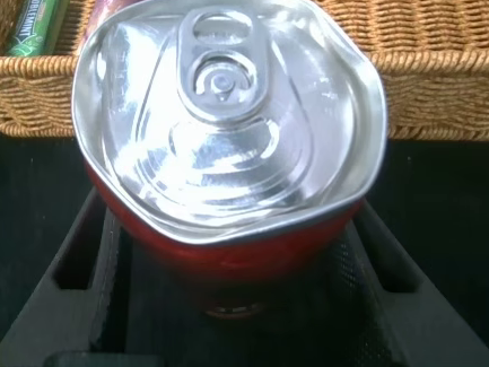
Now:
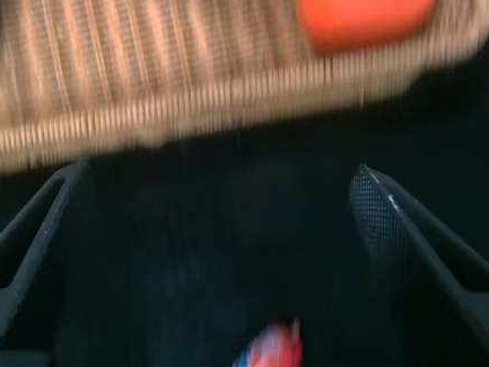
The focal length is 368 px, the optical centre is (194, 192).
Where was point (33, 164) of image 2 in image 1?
hidden
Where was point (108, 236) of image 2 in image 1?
hidden
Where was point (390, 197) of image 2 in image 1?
on the gripper
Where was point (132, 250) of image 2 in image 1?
hidden
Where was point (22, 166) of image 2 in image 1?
hidden
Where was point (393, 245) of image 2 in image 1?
on the gripper
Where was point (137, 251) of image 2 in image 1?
hidden
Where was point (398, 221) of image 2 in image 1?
on the gripper
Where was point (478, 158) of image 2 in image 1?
out of view
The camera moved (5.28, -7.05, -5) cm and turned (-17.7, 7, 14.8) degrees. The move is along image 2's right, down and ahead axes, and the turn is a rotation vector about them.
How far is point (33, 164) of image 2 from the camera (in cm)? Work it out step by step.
In image 1: hidden, so can't triangulate
Depth by eye ≈ 25.2 cm
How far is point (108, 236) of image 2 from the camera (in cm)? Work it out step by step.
In image 1: hidden, so can't triangulate
Depth by eye ≈ 23.6 cm
